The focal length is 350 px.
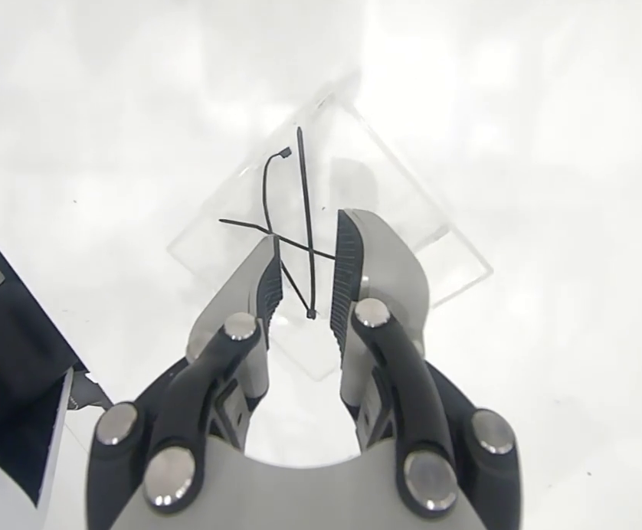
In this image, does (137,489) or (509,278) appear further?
(509,278)

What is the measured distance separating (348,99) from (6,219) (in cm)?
20.2

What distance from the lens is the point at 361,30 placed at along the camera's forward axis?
132mm

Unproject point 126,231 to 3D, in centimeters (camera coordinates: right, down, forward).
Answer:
(-10.9, -1.9, 18.3)

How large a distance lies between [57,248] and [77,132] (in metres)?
0.073

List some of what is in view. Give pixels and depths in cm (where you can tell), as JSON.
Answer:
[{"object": "desk", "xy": [549, 86], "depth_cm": 13.8}, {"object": "clear tray", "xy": [394, 179]}, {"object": "black zip ties", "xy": [306, 201]}]

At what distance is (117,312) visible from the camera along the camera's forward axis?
0.210 m

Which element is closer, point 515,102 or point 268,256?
point 268,256

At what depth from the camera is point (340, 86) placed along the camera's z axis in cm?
14.3

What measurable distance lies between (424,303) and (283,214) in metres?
0.096

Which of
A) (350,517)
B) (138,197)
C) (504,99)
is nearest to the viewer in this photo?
(350,517)

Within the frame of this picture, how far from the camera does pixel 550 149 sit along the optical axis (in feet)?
0.492

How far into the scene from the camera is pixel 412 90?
0.142 metres

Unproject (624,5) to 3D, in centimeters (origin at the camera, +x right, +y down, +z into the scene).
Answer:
(11.2, -9.7, 12.5)

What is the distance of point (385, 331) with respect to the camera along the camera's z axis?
0.281ft

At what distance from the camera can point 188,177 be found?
166mm

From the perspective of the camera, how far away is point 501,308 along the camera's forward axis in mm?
188

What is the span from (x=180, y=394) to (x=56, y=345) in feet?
2.020
